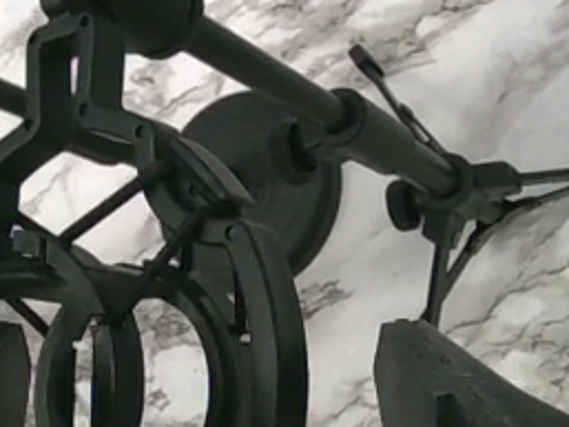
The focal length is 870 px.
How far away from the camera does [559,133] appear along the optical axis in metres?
0.392

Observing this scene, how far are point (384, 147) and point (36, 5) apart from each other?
1.304ft

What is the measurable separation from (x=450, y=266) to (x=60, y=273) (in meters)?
0.277

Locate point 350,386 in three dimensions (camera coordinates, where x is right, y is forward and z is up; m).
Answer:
(0.031, 0.419, -0.083)

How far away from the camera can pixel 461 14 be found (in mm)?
428

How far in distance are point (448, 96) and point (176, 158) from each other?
0.961 ft

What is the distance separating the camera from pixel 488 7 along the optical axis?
42.1 centimetres

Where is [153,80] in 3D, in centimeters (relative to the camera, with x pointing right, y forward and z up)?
(-8.0, 52.6, 8.0)

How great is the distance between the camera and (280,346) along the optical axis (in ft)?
0.446

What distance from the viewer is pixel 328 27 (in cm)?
46.8

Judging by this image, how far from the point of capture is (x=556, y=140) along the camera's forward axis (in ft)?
1.285

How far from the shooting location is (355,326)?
1.391 ft

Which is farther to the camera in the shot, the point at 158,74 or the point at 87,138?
the point at 158,74

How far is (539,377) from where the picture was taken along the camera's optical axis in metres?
0.375

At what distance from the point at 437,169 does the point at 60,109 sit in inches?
7.15

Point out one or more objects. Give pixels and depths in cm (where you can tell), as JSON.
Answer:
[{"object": "ring-shaped shock mount", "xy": [255, 337]}, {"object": "tripod stand", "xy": [454, 169], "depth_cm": 33.3}]

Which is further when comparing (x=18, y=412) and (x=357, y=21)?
(x=357, y=21)

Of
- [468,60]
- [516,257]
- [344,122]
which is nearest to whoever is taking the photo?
[344,122]
